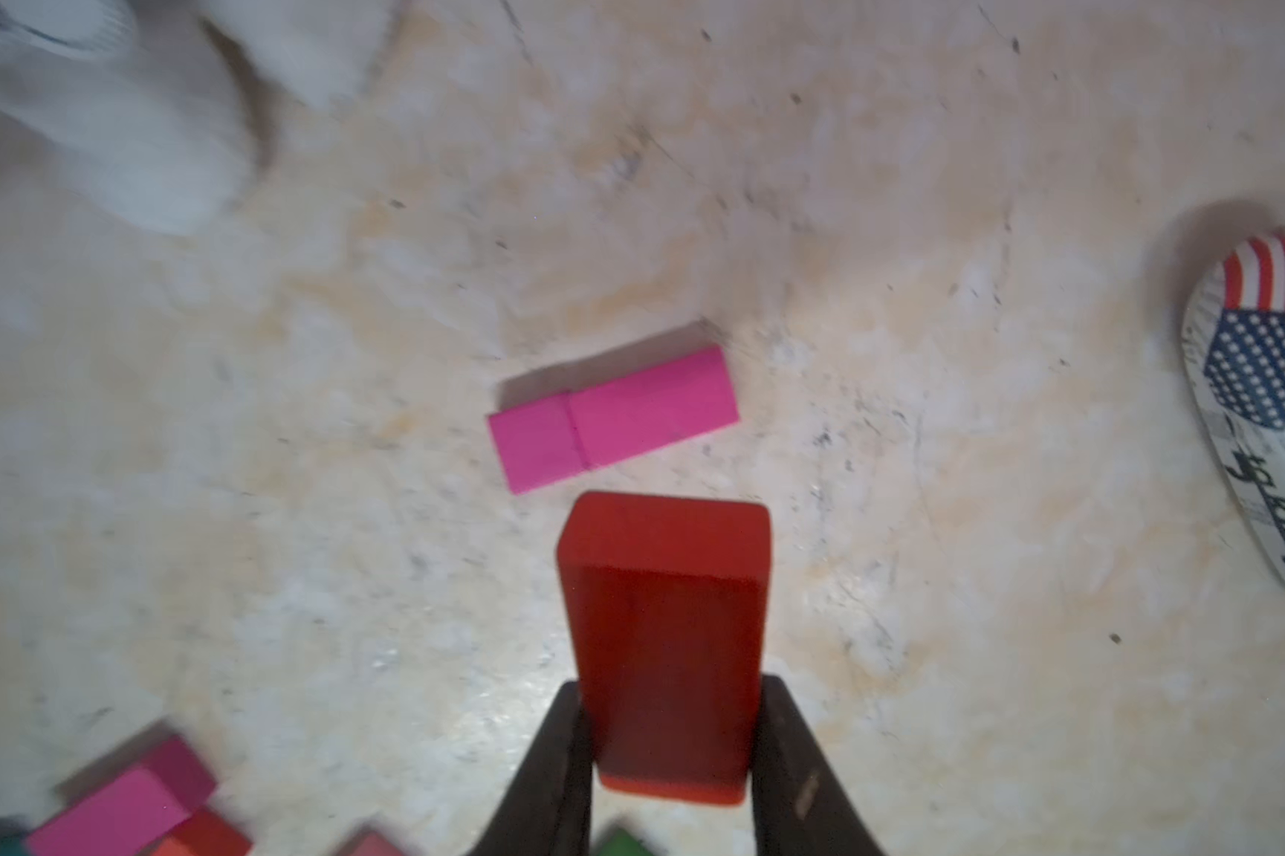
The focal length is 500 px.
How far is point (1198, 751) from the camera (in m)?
0.231
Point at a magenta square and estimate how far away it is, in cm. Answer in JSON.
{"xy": [534, 450], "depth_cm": 19.2}
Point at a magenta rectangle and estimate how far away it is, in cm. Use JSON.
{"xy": [655, 412], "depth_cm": 19.1}
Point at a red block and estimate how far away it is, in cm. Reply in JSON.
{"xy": [667, 630], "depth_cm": 7.3}
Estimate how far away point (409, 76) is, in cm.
18.9
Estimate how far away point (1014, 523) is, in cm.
21.6
